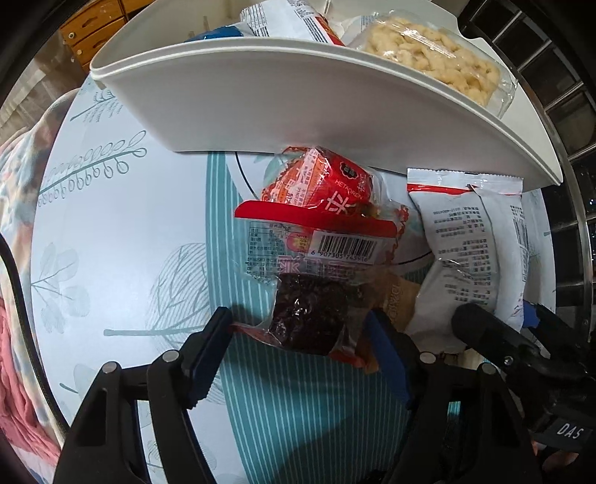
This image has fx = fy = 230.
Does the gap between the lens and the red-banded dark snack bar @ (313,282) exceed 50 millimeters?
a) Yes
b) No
a
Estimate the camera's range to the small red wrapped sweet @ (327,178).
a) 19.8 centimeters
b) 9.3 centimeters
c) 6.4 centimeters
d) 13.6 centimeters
b
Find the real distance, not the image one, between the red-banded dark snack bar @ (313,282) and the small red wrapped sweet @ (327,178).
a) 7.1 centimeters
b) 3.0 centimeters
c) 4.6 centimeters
c
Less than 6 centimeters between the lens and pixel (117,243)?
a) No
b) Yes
a
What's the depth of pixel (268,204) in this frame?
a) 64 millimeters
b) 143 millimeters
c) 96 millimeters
c
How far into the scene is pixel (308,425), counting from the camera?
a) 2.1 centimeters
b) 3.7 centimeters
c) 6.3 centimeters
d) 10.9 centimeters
d
